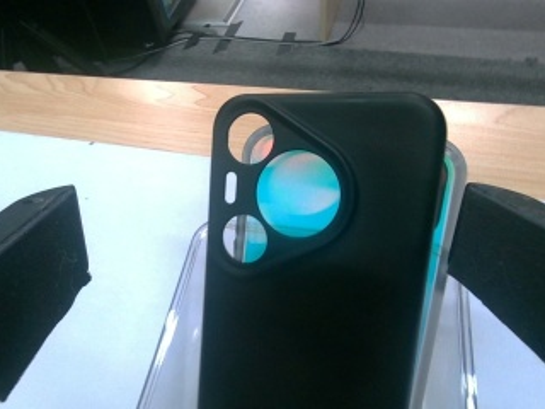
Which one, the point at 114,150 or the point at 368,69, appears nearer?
the point at 114,150

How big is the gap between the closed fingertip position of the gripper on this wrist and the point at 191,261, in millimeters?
123

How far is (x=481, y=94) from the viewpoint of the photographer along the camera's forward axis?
1.221m

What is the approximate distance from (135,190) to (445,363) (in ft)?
0.702

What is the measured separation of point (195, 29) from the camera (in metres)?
1.608

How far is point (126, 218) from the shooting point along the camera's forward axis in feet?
0.809

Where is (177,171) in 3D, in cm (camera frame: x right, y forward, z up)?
(-6.9, 26.6, 2.4)

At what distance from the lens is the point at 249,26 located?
1552 millimetres

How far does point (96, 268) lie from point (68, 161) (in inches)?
4.21

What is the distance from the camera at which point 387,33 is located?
56.94 inches

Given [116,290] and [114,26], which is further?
[114,26]

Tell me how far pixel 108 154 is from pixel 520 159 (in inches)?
11.99

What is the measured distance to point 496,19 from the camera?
141.4cm

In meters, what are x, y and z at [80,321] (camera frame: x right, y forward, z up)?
(-0.113, 0.209, -0.069)

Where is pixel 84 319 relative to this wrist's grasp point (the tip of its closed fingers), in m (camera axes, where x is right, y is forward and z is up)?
(-0.110, 0.096, -0.061)

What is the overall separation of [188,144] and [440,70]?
1.246 metres

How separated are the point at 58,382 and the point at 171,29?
1.631m

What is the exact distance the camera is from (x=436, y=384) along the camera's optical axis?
175 millimetres

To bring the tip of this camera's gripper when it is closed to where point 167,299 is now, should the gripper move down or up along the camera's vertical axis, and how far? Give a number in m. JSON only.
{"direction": "down", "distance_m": 0.049}

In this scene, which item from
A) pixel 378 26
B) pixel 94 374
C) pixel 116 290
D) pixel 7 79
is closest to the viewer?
pixel 94 374

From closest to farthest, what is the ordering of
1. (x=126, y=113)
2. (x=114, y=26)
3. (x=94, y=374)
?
(x=94, y=374)
(x=126, y=113)
(x=114, y=26)

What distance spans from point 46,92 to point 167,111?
5.93 inches

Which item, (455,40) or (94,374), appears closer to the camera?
(94,374)

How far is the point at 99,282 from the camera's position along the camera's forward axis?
0.727ft

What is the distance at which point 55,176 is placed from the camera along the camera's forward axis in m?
0.275

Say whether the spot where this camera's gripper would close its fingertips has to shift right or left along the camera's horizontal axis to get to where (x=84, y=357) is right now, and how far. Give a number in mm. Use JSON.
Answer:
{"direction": "left", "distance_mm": 104}

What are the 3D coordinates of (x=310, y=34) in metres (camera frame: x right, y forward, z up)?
(0.148, 1.471, 0.668)
